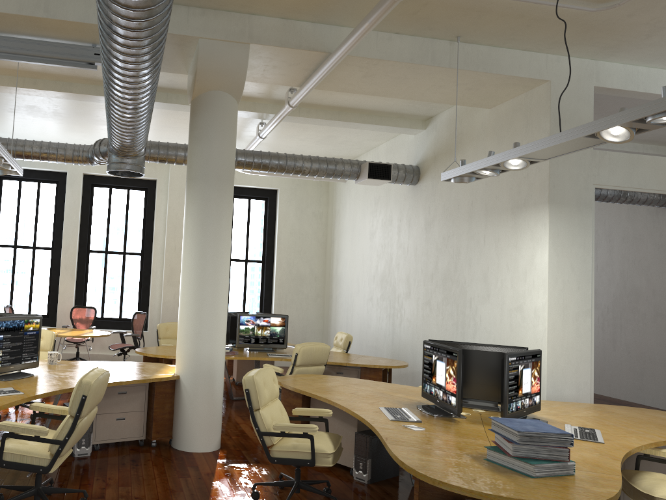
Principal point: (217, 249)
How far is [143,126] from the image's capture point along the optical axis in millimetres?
6402

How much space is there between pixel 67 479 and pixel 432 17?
5.48m

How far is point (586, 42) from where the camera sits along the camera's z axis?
19.9 feet

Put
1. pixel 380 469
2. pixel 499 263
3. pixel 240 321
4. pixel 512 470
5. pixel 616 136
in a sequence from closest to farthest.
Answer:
pixel 512 470, pixel 616 136, pixel 380 469, pixel 499 263, pixel 240 321

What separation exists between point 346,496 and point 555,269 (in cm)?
351

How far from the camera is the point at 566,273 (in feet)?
20.6

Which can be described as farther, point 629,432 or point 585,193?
point 585,193

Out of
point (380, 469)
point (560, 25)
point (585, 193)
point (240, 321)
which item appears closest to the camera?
point (380, 469)

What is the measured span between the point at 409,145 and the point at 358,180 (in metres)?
1.27

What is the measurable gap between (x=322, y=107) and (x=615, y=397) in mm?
7924

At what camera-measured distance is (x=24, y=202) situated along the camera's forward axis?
58.3ft

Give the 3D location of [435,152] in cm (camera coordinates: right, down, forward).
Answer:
(328, -148, 869)

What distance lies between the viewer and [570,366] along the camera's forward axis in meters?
6.22

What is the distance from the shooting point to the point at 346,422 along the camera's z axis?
5402 millimetres

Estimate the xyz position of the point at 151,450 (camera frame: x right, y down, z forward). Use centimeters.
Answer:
(-66, 201, 577)

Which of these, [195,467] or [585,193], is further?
[585,193]

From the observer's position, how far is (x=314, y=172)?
8869mm

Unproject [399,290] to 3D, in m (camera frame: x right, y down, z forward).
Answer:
(3.01, 0.67, 9.53)

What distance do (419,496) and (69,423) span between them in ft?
7.36

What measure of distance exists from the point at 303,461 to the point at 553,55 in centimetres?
530

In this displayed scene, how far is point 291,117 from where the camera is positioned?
875 cm

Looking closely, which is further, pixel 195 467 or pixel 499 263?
pixel 499 263

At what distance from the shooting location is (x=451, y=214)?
817 centimetres
